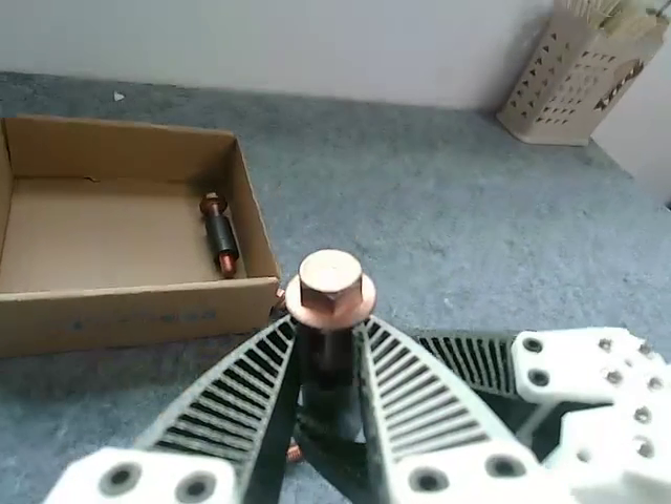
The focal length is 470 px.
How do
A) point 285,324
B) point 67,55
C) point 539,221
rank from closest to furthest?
point 285,324, point 67,55, point 539,221

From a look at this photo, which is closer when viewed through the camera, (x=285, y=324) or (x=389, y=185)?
(x=285, y=324)

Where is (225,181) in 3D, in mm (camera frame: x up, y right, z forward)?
(58, -89, 383)

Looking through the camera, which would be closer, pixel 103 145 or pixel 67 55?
pixel 103 145

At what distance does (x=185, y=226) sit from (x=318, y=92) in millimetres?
300

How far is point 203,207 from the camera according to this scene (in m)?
0.344

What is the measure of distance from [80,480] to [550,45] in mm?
754

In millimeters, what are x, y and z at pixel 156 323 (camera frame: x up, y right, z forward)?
(-40, -101, 267)

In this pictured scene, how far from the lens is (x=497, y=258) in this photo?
18.10 inches

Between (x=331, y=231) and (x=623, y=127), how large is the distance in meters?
0.853

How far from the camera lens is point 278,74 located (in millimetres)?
536

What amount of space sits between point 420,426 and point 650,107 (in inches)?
44.30

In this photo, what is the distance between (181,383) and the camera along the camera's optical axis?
0.268 m

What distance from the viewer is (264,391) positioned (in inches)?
3.90

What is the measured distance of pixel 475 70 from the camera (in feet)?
2.192

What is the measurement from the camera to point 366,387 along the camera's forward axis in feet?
0.317

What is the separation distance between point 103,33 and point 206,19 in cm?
9.4

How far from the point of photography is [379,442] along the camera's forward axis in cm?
8.3

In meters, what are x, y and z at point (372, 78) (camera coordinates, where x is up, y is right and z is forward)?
(0.221, 0.047, 0.600)

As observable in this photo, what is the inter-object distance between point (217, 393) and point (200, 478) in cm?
2.4

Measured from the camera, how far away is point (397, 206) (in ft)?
1.533

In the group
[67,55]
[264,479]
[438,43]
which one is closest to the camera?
[264,479]

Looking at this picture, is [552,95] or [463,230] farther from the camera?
[552,95]
